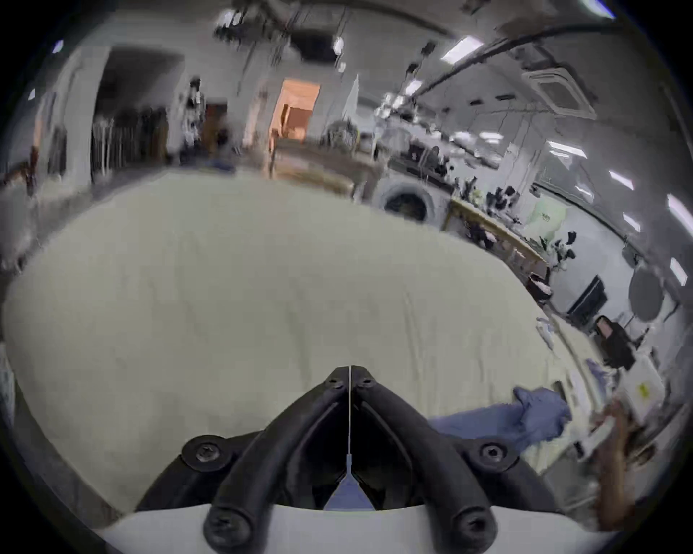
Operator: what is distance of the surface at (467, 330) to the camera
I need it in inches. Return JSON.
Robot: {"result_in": 17.3}
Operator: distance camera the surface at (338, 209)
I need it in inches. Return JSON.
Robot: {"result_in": 29.1}
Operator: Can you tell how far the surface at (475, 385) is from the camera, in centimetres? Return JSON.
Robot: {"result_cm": 32.3}
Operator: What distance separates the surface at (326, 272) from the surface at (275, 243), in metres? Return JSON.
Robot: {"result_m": 0.132}
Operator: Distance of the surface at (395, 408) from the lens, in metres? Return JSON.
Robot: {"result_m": 0.077}
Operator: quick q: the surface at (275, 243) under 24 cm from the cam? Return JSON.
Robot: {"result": false}
